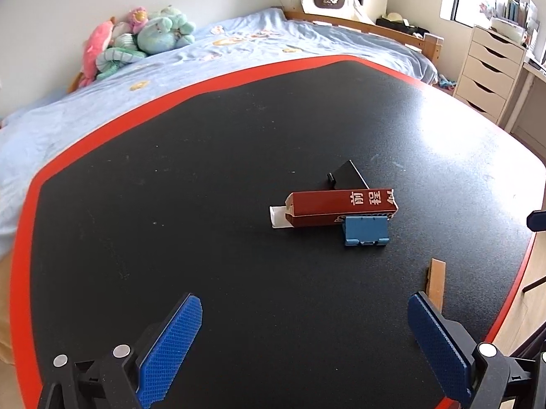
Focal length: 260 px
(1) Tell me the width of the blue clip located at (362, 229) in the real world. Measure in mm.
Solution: 20 mm
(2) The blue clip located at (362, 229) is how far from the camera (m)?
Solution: 0.176 m
